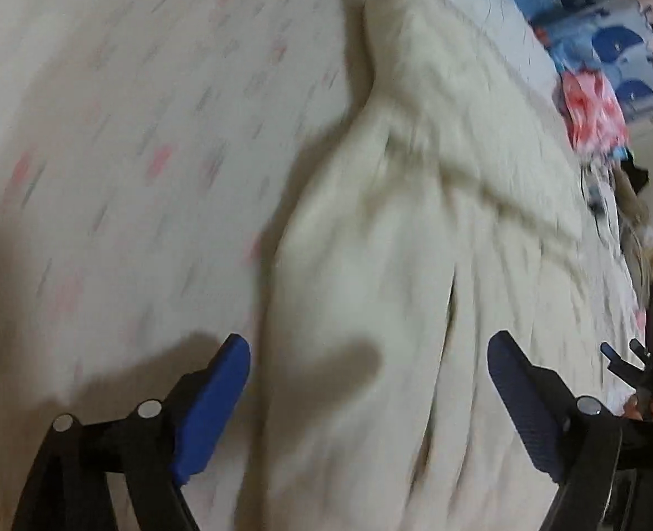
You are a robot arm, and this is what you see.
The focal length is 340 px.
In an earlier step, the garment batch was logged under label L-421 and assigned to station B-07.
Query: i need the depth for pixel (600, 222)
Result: In this image, the depth of pixel (600, 222) is roughly 76.3 centimetres.
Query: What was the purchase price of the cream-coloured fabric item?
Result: The price of the cream-coloured fabric item cannot be determined from the photo.
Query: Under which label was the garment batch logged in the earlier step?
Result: The garment batch was logged under label L-421.
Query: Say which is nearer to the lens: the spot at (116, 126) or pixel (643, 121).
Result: From the camera's viewpoint, the closer of the spot at (116, 126) and pixel (643, 121) is the spot at (116, 126).
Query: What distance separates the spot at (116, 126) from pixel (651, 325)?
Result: A straight line from the spot at (116, 126) to pixel (651, 325) would be 168.6 centimetres long.
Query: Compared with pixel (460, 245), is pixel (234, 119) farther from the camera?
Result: No
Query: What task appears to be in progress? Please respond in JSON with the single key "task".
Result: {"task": "handling or folding a cream-coloured fabric item"}
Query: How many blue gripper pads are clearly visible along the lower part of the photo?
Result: Two blue pads.
